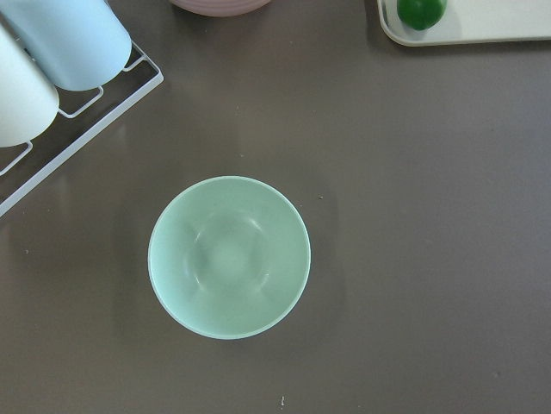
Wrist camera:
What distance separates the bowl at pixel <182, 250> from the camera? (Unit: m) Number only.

0.37

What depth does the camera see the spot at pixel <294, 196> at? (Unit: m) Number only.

0.40

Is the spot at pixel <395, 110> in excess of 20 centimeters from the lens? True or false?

true

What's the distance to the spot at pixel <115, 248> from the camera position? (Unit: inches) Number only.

15

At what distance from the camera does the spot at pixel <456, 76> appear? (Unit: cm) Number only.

43

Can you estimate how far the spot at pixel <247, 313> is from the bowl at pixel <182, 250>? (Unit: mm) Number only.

83

